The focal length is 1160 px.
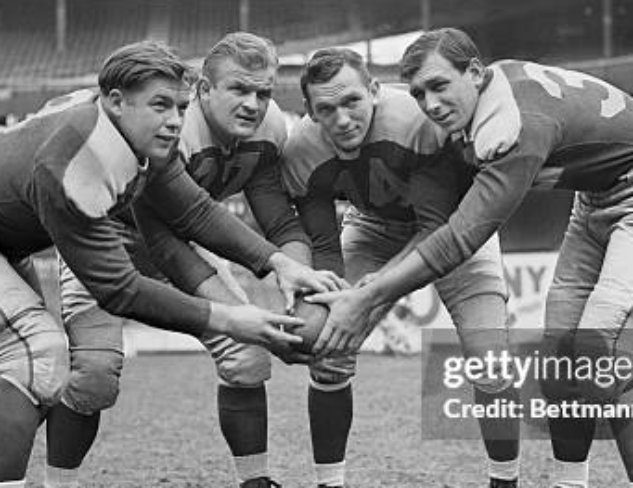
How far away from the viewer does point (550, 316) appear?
472cm

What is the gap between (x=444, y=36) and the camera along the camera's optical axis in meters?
4.46

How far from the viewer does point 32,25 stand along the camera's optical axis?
3777 centimetres

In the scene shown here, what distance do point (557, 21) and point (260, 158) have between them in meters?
31.9

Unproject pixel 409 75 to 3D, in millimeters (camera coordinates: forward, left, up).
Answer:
(4414, -353, 643)

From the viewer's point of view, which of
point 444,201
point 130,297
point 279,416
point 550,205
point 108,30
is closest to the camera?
point 130,297

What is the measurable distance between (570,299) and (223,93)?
1631mm

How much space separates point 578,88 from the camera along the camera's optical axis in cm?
460

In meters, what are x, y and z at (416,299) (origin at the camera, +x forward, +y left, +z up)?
(21.84, -1.89, -1.05)

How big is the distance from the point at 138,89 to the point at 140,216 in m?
0.83

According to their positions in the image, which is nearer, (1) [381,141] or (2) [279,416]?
(1) [381,141]

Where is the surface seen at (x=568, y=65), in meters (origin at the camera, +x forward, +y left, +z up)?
(30.63, -6.67, 4.71)

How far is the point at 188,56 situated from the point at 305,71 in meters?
31.7

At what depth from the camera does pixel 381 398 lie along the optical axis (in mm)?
12718

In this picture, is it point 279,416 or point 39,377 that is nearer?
point 39,377

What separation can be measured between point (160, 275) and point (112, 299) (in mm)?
882

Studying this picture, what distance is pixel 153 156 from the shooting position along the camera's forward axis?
414 centimetres

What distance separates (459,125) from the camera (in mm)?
4434

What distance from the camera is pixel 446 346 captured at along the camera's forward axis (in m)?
20.0

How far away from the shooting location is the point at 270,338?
4264 millimetres

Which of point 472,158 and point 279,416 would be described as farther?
point 279,416

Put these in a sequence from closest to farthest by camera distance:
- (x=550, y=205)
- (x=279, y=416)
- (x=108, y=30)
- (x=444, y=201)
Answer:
(x=444, y=201) < (x=279, y=416) < (x=550, y=205) < (x=108, y=30)

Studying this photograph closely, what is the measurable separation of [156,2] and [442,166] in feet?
114
